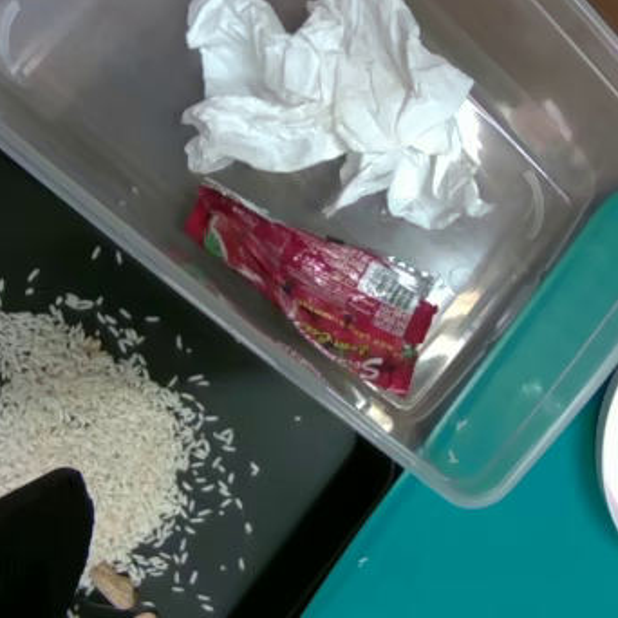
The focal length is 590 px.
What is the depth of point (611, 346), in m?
0.24
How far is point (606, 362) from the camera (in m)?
0.24
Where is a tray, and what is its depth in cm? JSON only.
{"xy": [526, 557], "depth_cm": 35.5}
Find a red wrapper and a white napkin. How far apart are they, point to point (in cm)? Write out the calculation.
Red wrapper: pixel (349, 299), depth ≈ 30.5 cm
White napkin: pixel (329, 91), depth ≈ 26.2 cm
Offset across the image ≈ 9.3 cm
Depth offset = 30.5 - 26.2 = 4.3 cm
Total distance = √(offset across the image² + depth offset²) = √(9.3² + 4.3²) = 10.2 cm
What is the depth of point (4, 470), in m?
0.29
